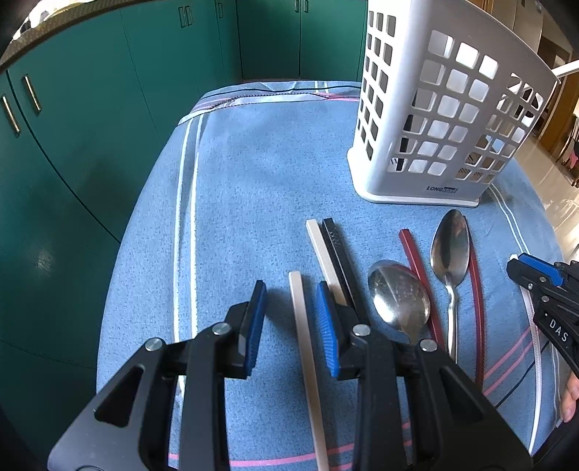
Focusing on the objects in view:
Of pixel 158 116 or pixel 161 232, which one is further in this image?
pixel 158 116

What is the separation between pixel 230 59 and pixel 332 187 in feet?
4.711

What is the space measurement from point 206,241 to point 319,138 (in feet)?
0.474

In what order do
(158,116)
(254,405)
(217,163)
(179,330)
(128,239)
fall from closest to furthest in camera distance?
(254,405), (179,330), (128,239), (217,163), (158,116)

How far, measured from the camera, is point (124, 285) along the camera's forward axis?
0.128 m

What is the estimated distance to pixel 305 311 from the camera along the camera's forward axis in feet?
0.403

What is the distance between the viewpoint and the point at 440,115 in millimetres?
94

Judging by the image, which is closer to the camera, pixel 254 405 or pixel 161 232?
pixel 254 405

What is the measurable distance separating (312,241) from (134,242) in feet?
0.446

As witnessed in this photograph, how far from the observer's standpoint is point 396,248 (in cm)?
14.7

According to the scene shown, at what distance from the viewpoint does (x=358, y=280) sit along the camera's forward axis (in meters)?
0.135

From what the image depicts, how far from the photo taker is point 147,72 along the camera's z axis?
1.494 ft

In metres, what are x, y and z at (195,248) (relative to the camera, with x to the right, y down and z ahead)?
(-0.064, 0.009, 0.144)

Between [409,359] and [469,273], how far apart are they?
123mm

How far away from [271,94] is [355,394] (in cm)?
32.0

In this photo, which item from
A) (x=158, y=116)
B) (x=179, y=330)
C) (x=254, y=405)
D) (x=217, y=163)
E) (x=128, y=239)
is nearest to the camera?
(x=254, y=405)

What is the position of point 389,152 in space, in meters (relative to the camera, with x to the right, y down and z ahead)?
(0.064, -0.053, 0.127)

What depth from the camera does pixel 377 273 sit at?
0.132 metres

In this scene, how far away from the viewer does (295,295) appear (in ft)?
0.418

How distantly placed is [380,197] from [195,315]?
15.6 centimetres

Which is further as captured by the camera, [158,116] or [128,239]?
[158,116]

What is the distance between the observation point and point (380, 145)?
4.96 inches

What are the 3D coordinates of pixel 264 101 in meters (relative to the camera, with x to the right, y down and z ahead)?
(-0.031, -0.166, 0.243)
